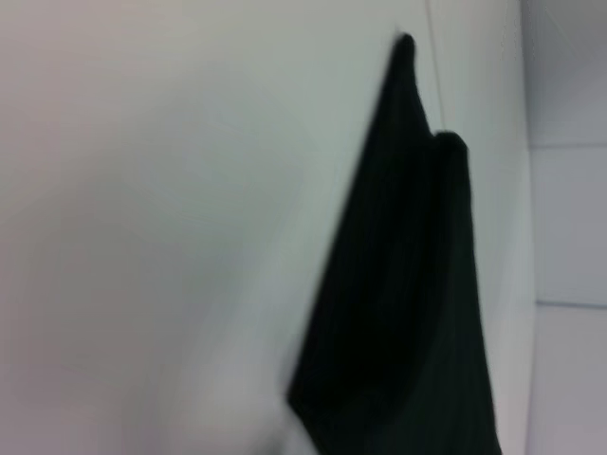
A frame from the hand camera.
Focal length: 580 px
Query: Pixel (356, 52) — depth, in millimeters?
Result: 254 millimeters
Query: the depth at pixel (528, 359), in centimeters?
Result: 106.1 centimeters
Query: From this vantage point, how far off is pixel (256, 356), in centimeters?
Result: 18.1 centimeters
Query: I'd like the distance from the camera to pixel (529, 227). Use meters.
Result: 1.068 meters
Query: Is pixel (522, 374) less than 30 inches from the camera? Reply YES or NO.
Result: NO
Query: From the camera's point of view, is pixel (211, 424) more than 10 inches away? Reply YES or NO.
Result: NO
